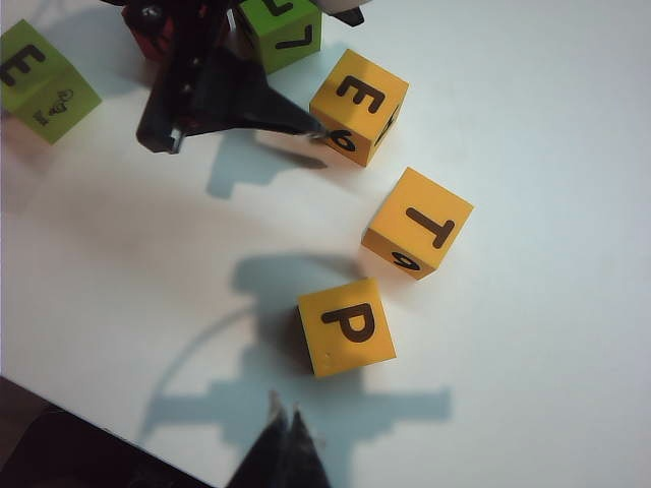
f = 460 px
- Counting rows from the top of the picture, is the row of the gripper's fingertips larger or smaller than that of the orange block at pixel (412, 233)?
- The row number is larger for the gripper's fingertips.
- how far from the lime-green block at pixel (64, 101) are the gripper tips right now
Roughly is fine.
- Approx. 32 centimetres.
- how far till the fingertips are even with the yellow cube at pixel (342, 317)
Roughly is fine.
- Approx. 15 centimetres.
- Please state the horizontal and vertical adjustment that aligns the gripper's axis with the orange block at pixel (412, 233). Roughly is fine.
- Right 6 centimetres and down 7 centimetres.
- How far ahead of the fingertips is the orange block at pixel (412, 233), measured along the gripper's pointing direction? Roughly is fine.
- Approx. 19 centimetres.
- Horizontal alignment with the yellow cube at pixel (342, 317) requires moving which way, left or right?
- Right.
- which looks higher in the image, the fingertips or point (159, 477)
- In the image, the fingertips appear higher than point (159, 477).
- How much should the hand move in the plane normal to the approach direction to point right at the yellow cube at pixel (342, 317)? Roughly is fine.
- Right 1 centimetre and down 10 centimetres.
